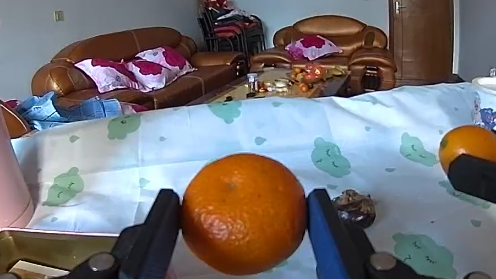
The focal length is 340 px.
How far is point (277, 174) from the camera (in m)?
0.12
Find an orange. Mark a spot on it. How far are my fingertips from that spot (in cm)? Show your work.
Where the fingertips would meet: at (242, 199), depth: about 13.1 cm
Orange: at (244, 208), depth: about 10.6 cm
Ahead = object depth - fingertip depth = 10.6 - 13.1 = -2.5 cm
Right of the fingertips: about 0.1 cm
Down from the fingertips: about -0.4 cm
Straight-line distance = sqrt(ahead^2 + right^2 + down^2) = sqrt((-2.5)^2 + 0.1^2 + (-0.4)^2) = 2.5 cm
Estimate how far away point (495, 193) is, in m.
0.11
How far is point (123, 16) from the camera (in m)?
3.29
